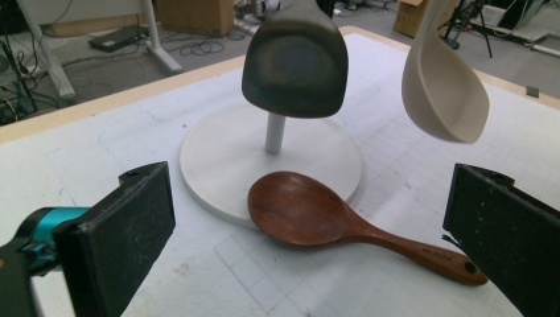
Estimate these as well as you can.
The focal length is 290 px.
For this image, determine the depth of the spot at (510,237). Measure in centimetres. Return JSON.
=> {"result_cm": 6.3}
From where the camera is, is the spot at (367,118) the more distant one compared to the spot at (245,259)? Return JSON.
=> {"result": true}
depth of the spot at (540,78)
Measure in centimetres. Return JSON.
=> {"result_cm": 221.3}
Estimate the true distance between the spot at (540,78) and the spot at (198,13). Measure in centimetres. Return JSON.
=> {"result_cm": 269.3}
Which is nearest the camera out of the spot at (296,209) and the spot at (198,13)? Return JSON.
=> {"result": "spot at (296,209)"}
